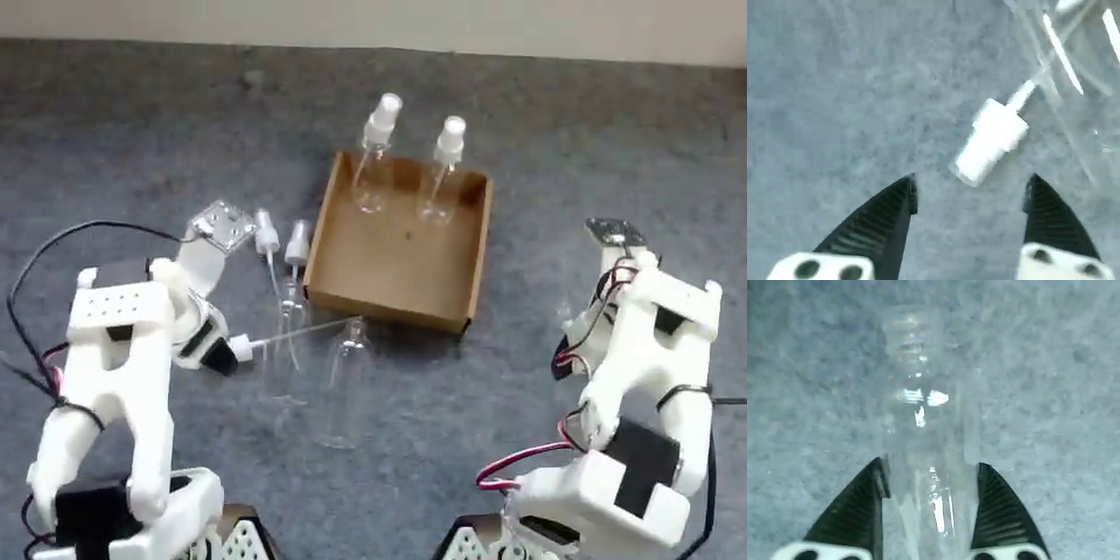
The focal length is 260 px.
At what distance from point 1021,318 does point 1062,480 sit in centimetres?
9.1

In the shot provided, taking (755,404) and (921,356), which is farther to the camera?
(755,404)

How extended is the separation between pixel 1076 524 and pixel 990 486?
0.304 feet

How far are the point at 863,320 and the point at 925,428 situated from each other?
56 mm

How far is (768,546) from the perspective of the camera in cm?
19.0

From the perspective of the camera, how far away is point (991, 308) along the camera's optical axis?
0.108 m

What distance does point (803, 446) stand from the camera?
148mm

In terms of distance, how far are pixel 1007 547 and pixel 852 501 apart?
0.054 meters

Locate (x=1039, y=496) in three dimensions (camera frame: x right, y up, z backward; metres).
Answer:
(0.058, -0.044, -0.153)

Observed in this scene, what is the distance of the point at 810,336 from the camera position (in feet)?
0.390

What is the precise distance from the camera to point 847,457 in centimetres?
15.0

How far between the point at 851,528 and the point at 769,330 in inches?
3.78

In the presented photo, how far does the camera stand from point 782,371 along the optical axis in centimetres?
12.8

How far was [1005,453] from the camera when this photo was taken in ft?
0.462

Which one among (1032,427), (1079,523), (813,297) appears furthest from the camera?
(1079,523)

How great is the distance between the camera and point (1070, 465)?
142 mm

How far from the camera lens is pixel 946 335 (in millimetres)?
114

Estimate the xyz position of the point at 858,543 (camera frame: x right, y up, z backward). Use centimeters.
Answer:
(-2.4, -3.7, -7.9)

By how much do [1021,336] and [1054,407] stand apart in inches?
1.51

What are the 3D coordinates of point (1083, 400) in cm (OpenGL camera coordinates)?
(6.8, 0.9, -12.5)

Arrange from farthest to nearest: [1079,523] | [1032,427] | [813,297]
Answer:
[1079,523]
[1032,427]
[813,297]

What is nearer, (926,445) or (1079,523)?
(926,445)

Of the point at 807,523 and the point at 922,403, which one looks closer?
the point at 922,403
